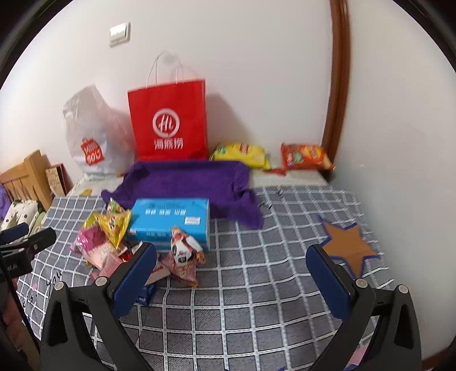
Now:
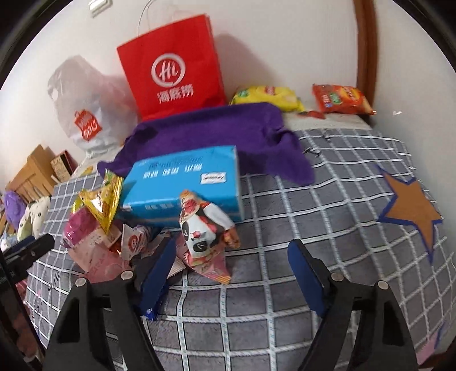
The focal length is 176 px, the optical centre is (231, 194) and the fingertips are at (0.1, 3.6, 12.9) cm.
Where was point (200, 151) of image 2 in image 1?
[184, 200]
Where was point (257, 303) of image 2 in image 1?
[214, 299]
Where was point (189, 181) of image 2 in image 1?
[177, 221]
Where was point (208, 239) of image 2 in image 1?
[187, 256]
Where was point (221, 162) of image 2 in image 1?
[198, 211]
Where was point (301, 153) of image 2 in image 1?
[256, 207]
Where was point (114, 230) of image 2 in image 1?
[121, 245]
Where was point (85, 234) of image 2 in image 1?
[97, 245]
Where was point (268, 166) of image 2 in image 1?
[230, 214]
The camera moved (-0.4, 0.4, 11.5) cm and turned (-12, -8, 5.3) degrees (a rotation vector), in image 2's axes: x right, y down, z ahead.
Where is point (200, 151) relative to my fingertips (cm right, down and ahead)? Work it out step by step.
Match in image 1: (184, 200)
Lens distortion: too large to triangulate
Depth by eye ≈ 21.8 cm
Right of the camera ≈ -4.0 cm
Down from the camera ≈ -5.5 cm
From the fingertips = (right, down, depth) − fingertips = (-4.0, -5.5, 21.8) − (0.1, 3.6, 12.9) = (-4.1, -9.1, 8.9) cm
Between the fingers? no
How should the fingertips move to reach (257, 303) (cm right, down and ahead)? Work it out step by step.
Match in image 1: (214, 299)
Lens distortion: too large to triangulate
Depth by eye ≈ 14.2 cm
Right of the camera ≈ 2.4 cm
Down from the camera ≈ 10.3 cm
From the fingertips = (right, down, depth) − fingertips = (2.4, 10.3, 14.2) − (0.1, 3.6, 12.9) = (2.3, 6.7, 1.3) cm
Between the fingers? no
